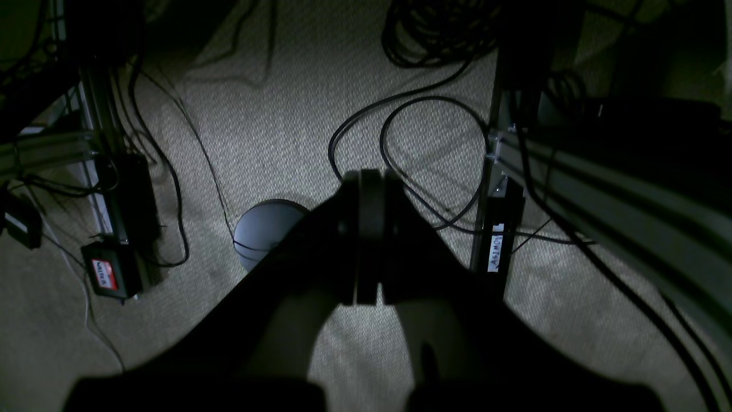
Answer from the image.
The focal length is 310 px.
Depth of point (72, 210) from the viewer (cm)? 104.7 centimetres
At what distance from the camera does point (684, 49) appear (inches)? 28.0 inches
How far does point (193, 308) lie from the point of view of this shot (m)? 1.203 metres
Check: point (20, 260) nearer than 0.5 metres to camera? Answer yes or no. No
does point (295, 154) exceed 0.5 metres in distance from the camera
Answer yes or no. Yes
